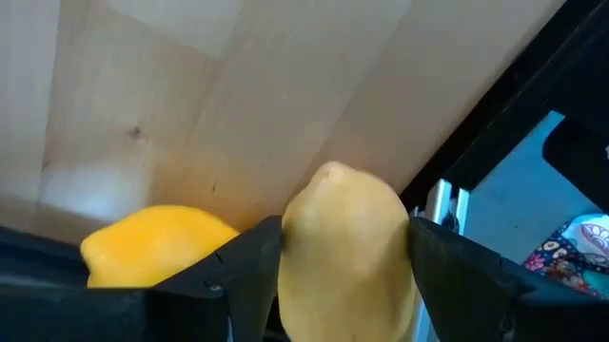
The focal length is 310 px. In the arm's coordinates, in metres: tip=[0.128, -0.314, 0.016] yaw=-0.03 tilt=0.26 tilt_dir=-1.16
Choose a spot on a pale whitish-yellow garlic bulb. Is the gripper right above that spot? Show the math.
Pale whitish-yellow garlic bulb: at (347, 241)
Going straight down, the gripper lands at: (335, 227)
Gap right in the picture ≈ 0.003 m
Gap up in the picture ≈ 0.003 m
Picture right, in the arm's axes = (cos(yaw), sin(yaw)) = (cos(-0.03), sin(-0.03)) = (1.000, -0.030)
Picture up, in the arm's axes = (-sin(yaw), cos(yaw)) = (0.030, 1.000)
Move = gap right * picture right + gap up * picture up = 0.003 * (1.000, -0.030) + 0.003 * (0.030, 1.000) = (0.003, 0.003) m
Target = tip + move = (0.128, -0.314) + (0.003, 0.003) = (0.131, -0.311) m
Length of the move = sqrt(0.003^2 + 0.003^2) = 0.004 m
Lined up (within 0.02 m)? 0.004 < 0.02, so yes
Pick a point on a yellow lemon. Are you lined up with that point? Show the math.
Yellow lemon: at (152, 240)
Going straight down, the gripper lands at: (335, 227)
Gap right in the picture ≈ -0.064 m
Gap up in the picture ≈ -0.001 m
Picture right, in the arm's axes = (cos(yaw), sin(yaw)) = (cos(-0.03), sin(-0.03)) = (1.000, -0.030)
Picture up, in the arm's axes = (-sin(yaw), cos(yaw)) = (0.030, 1.000)
Move = gap right * picture right + gap up * picture up = -0.064 * (1.000, -0.030) + (-0.001) * (0.030, 1.000) = (-0.064, 0.001) m
Target = tip + move = (0.128, -0.314) + (-0.064, 0.001) = (0.064, -0.313) m
Length of the move = sqrt((-0.064)^2 + 0.001^2) = 0.064 m
Lined up (within 0.02 m)? 0.064 >= 0.02, so no
